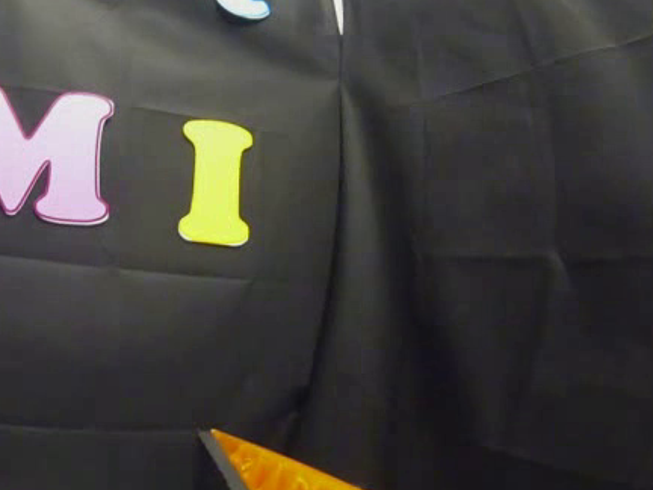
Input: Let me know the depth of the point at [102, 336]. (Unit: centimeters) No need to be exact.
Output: 85
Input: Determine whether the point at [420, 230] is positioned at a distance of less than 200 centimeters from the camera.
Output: Yes
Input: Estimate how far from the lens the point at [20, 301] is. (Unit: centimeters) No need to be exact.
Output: 76
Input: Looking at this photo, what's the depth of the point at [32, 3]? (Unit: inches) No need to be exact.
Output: 33
